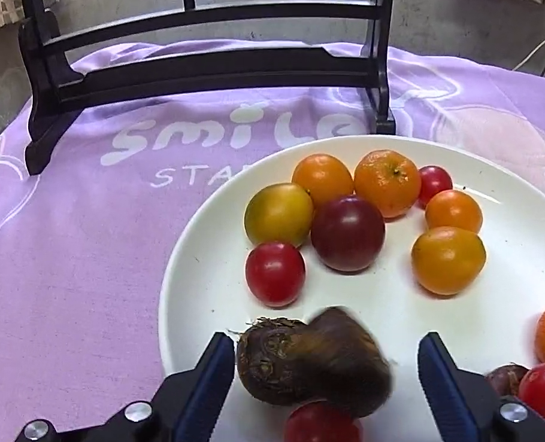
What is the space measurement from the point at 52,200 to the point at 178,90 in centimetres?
15.8

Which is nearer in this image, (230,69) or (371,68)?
(371,68)

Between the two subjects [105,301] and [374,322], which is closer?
[374,322]

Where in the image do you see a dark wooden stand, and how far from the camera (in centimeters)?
(211, 59), 32.5 centimeters

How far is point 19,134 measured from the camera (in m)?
0.354

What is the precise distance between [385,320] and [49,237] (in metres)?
0.238

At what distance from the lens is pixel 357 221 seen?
0.187 m

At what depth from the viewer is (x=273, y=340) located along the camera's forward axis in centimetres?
15.2

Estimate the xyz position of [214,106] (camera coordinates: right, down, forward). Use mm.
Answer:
(-59, -113, 351)

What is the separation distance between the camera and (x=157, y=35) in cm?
88.1

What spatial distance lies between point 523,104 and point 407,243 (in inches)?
10.72

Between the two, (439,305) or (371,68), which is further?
(371,68)

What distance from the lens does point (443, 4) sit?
2.499ft

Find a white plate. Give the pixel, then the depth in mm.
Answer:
[541, 268], 191 mm

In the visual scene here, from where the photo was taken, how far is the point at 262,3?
0.278m

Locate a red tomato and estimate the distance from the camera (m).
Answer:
(323, 437), 0.118 m

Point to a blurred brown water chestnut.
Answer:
(313, 364)

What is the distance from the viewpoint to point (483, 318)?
17.5cm

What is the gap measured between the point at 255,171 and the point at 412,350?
14.1 cm

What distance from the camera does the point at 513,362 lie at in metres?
0.153

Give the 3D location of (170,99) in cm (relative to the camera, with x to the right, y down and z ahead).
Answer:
(-10.8, -12.6, 36.0)
